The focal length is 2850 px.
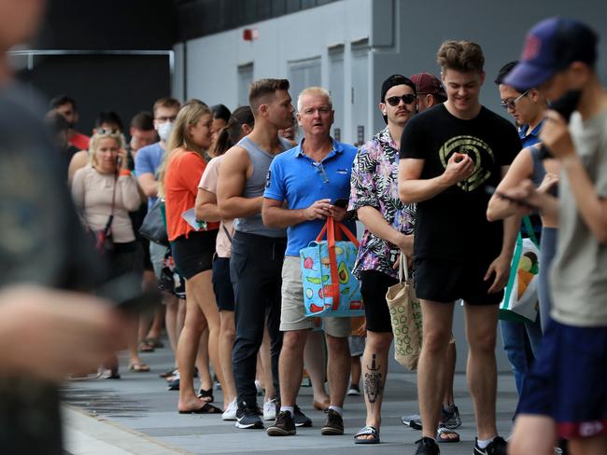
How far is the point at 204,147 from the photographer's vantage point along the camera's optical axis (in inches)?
852

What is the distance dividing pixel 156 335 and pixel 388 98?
14.7 meters

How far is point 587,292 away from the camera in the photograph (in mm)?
9047

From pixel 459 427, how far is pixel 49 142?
1459cm

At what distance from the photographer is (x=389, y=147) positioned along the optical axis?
17.6 meters

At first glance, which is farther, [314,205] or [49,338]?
[314,205]

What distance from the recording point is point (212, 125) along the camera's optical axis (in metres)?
21.6

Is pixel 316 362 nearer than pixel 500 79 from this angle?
No

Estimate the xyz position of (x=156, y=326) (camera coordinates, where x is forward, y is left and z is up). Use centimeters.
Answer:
(3275, 169, -114)

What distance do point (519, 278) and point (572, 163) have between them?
713 centimetres

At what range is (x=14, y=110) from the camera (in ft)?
14.2

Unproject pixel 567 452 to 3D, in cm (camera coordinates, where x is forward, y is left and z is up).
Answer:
(1502, -139, -119)

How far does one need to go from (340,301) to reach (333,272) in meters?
0.21

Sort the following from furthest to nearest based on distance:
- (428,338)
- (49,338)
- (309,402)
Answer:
(309,402), (428,338), (49,338)

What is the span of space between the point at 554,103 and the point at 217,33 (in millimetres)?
28210

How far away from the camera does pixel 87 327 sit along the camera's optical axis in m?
4.06

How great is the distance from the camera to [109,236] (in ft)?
84.8

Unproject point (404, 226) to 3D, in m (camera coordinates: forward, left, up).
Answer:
(17.31, -0.61, 0.01)

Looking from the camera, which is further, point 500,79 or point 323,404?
point 323,404

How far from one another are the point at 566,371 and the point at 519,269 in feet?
22.0

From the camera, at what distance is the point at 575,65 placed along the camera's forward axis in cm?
897

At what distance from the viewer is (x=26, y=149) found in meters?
4.18

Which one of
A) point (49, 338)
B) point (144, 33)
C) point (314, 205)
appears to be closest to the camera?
point (49, 338)
